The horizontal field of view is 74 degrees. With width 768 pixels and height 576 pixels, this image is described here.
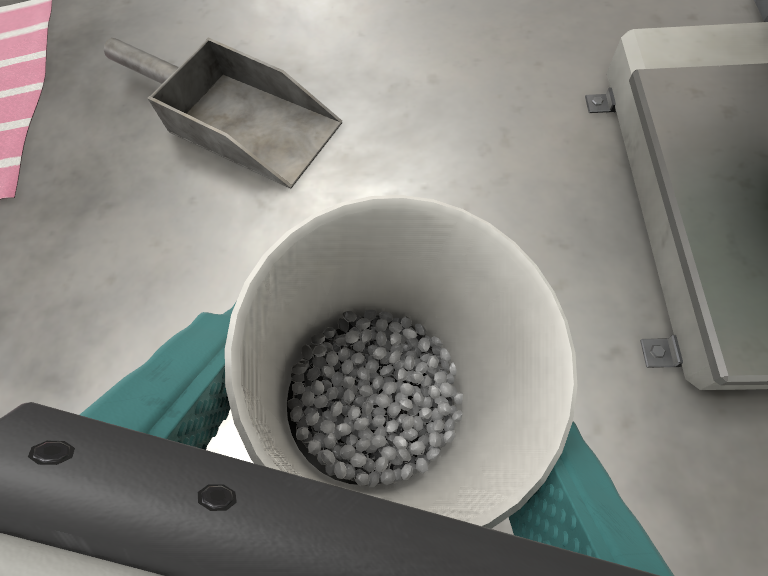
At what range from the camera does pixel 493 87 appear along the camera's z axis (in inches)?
20.03

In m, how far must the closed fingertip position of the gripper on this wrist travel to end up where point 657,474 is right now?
0.267

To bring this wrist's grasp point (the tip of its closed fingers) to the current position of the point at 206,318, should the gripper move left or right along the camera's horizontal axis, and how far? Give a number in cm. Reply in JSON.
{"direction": "left", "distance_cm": 4.7}

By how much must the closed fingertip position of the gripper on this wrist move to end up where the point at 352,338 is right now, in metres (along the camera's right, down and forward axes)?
(-0.011, -0.005, 0.005)

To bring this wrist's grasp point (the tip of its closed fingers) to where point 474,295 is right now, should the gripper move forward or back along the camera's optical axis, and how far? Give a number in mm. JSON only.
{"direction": "back", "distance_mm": 26}

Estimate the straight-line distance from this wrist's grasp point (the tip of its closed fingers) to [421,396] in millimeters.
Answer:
22

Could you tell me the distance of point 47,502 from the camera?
0.182 ft

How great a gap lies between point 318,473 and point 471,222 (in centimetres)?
10.6

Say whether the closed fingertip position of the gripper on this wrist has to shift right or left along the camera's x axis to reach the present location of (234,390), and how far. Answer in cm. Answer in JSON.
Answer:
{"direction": "left", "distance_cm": 3.2}

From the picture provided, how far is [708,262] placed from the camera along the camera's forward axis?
0.336 metres

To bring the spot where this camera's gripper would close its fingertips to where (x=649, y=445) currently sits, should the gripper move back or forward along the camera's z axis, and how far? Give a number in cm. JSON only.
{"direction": "forward", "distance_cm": 17.1}

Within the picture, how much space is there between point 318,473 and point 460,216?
0.348ft

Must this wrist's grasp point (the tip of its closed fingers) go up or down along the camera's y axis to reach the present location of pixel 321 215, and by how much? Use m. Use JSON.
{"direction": "up", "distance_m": 0.042}

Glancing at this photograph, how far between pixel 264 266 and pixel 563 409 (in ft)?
0.258

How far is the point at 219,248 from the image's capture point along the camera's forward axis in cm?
44.7

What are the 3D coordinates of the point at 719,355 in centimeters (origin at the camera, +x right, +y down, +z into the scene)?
(20.4, 4.1, 31.0)

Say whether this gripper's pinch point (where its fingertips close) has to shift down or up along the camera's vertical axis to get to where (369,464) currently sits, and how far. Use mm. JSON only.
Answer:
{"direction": "down", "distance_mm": 38}

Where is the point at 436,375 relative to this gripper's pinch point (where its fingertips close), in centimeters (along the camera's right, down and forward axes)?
(2.0, 0.9, 0.7)

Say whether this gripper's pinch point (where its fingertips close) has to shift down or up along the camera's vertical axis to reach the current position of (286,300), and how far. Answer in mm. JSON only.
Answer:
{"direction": "up", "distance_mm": 20}

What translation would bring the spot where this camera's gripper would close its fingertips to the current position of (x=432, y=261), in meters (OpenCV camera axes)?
(0.015, -0.032, -0.027)
